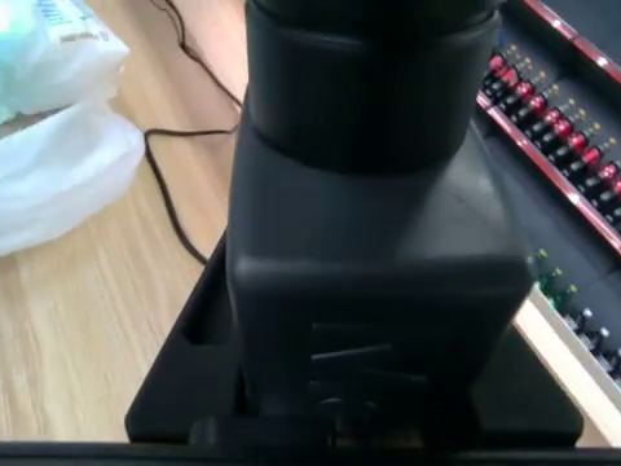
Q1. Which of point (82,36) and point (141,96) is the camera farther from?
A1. point (141,96)

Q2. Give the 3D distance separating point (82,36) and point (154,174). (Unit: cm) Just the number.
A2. 11.9

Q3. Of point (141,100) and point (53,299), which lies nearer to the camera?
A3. point (53,299)

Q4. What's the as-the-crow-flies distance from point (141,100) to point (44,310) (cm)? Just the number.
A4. 28.4

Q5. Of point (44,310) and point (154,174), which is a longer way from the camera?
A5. point (154,174)

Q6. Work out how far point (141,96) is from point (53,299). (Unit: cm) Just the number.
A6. 28.5

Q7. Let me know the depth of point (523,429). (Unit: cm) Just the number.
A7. 6.7

